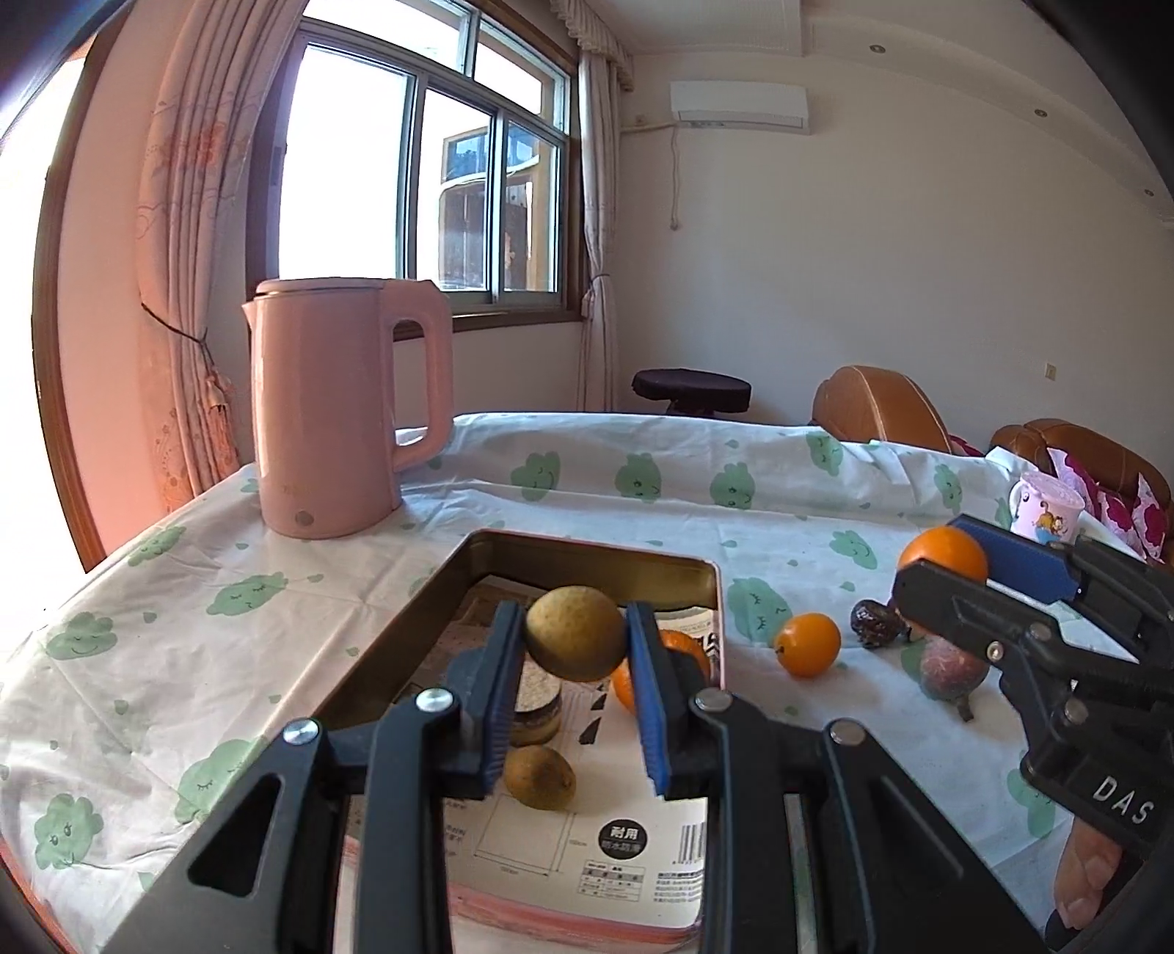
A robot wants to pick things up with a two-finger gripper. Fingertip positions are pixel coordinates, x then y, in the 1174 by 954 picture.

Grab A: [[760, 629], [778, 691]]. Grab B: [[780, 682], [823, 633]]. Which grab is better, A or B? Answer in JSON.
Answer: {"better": "B", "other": "slips"}

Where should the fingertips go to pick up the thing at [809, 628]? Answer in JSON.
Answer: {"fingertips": [[745, 647], [856, 654]]}

